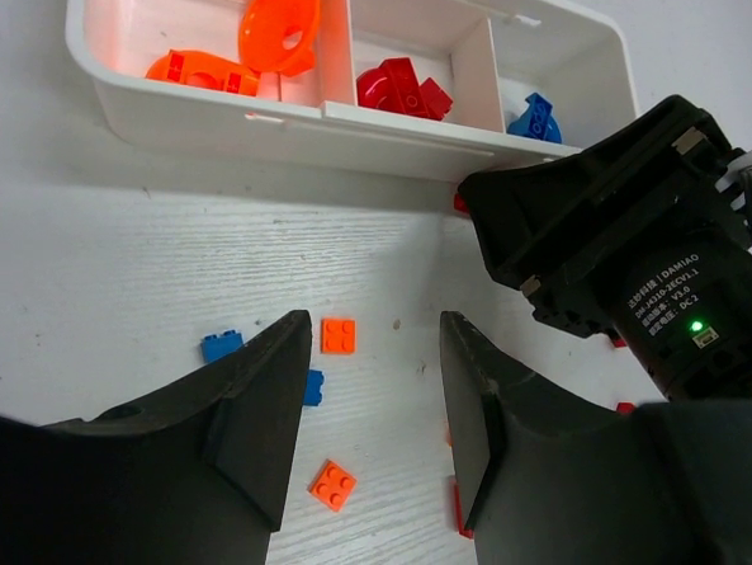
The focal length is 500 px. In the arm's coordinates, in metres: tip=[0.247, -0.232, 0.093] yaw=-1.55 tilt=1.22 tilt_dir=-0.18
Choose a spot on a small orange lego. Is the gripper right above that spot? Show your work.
Small orange lego: pixel (331, 488)
Where the gripper would land: (293, 353)
Offset right in the picture ~ 0.021 m
Offset up in the picture ~ -0.058 m
Picture right, in the arm's axes = (cos(yaw), sin(yaw)) = (cos(-1.55), sin(-1.55)) = (0.021, -1.000)
Picture up, in the arm's axes = (-sin(yaw), cos(yaw)) = (1.000, 0.021)
Move = offset right * picture right + offset up * picture up = 0.021 * (0.021, -1.000) + (-0.058) * (1.000, 0.021) = (-0.058, -0.022) m
Target = tip + move = (0.247, -0.232) + (-0.058, -0.022) = (0.189, -0.254) m
Distance to move = sqrt((-0.058)**2 + (-0.022)**2) = 0.062 m
Lined up (within 0.02 m)? 0.062 >= 0.02, so no
